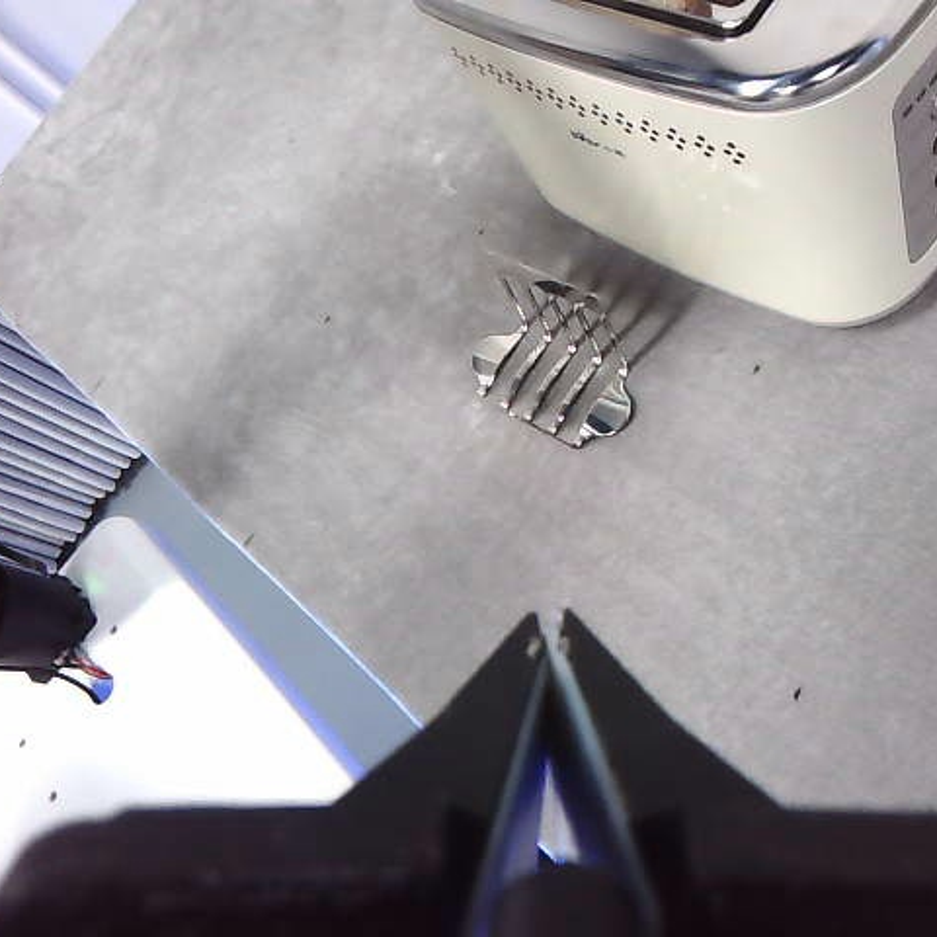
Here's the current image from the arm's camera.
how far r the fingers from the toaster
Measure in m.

The fingertips are 0.255 m from the toaster.

